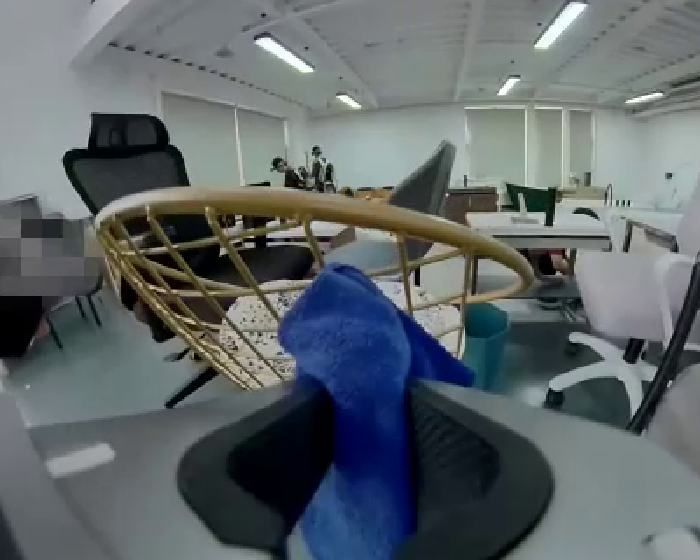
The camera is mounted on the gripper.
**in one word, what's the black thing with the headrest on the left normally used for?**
sitting

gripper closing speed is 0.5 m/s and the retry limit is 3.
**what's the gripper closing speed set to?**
0.5 m/s

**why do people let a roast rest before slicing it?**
resting helps the meat hold onto its juices when it's cut.

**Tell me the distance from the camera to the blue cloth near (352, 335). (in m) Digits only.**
0.10

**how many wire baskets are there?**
there is one wire basket.

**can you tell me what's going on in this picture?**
a black gripper is holding a blue cloth by a gold wire basket on a table, in a bright office-like room with chairs and desks.

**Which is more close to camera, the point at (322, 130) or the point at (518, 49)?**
point at (518, 49)

